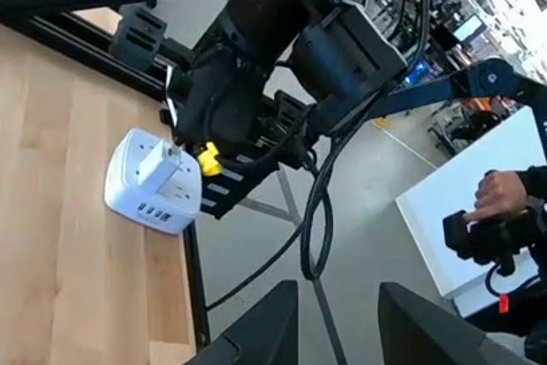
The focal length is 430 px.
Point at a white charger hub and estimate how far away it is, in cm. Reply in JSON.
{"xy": [154, 173], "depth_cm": 45.3}
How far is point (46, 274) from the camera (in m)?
0.379
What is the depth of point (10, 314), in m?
0.340
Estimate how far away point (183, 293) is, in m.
0.478
